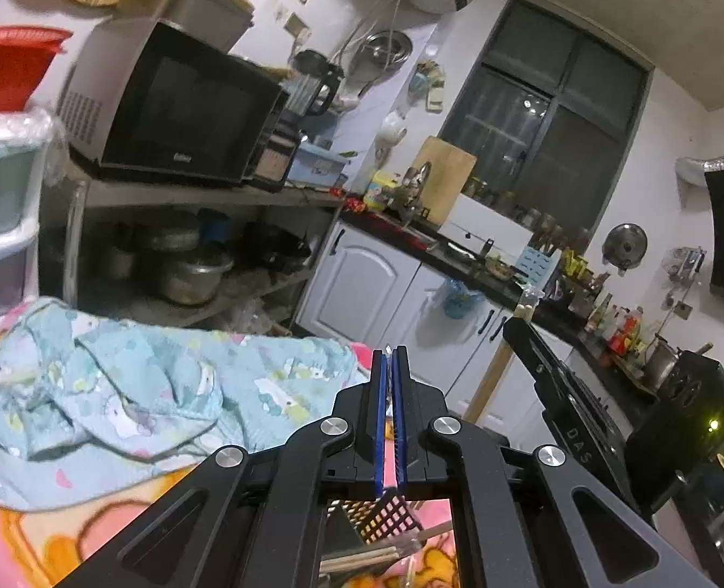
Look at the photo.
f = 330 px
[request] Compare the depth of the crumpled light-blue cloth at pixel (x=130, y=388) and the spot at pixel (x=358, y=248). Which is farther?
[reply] the spot at pixel (x=358, y=248)
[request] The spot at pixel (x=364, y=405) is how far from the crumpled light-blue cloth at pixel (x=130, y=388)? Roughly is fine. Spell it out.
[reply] four hundred eight millimetres
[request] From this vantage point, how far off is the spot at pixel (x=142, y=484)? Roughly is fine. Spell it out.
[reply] two hundred seventy-six millimetres
